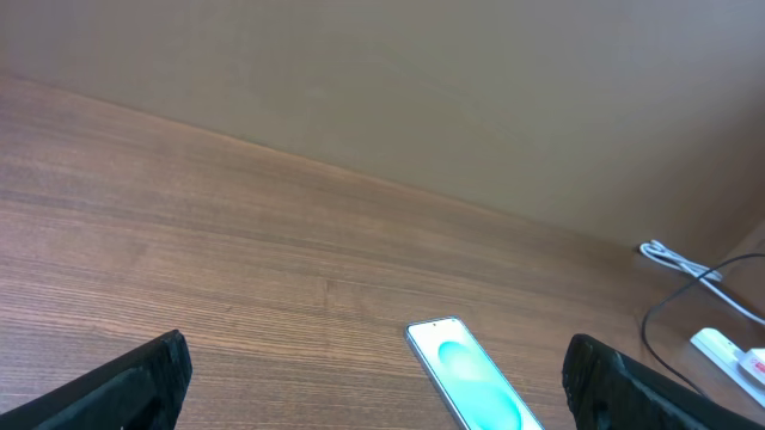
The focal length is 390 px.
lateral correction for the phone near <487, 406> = Right.
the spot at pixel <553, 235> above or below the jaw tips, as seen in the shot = Above.
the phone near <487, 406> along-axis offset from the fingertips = 0.145 m.
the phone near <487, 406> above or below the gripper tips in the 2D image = Below.
